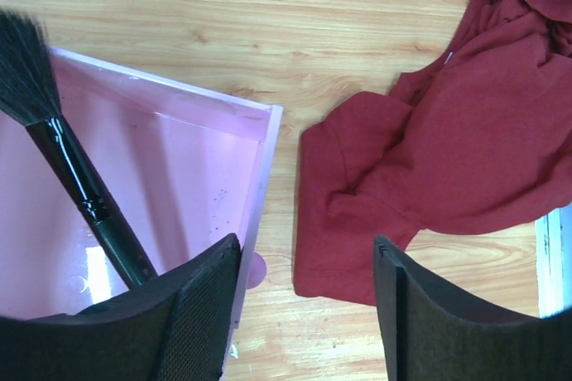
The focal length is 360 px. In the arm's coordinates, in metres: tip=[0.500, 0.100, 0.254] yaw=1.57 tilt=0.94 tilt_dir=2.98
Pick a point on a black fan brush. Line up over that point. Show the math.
Black fan brush: at (14, 78)
Where the gripper would land: (271, 226)
Gap right in the picture ≈ -0.108 m
Gap up in the picture ≈ 0.061 m
Picture right, in the arm's axes = (cos(yaw), sin(yaw)) = (cos(1.57), sin(1.57)) = (0.001, 1.000)
Picture up, in the arm's axes = (-sin(yaw), cos(yaw)) = (-1.000, 0.001)
Move = gap right × picture right + gap up × picture up = -0.108 × (0.001, 1.000) + 0.061 × (-1.000, 0.001) = (-0.061, -0.108) m
Target = tip + move = (0.500, 0.100) + (-0.061, -0.108) = (0.439, -0.008) m
Length of the move = √((-0.061)² + (-0.108)²) = 0.124 m
Already lined up (within 0.02 m)? 0.124 ≥ 0.02, so no
